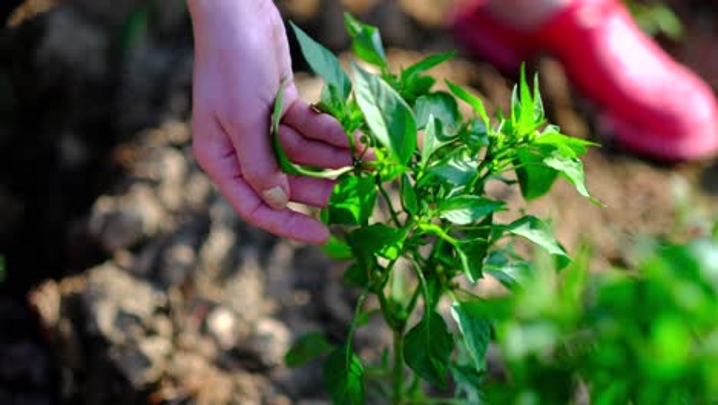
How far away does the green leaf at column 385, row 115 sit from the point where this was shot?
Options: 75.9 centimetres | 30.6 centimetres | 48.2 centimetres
75.9 centimetres
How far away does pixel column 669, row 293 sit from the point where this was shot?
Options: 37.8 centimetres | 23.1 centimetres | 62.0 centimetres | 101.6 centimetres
62.0 centimetres
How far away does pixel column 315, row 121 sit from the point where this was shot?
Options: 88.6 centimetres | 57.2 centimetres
88.6 centimetres
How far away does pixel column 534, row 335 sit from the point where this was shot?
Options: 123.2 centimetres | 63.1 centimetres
63.1 centimetres
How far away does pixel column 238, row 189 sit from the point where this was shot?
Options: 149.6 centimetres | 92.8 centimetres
92.8 centimetres
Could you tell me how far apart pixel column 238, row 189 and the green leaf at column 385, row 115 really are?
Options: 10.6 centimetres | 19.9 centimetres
19.9 centimetres
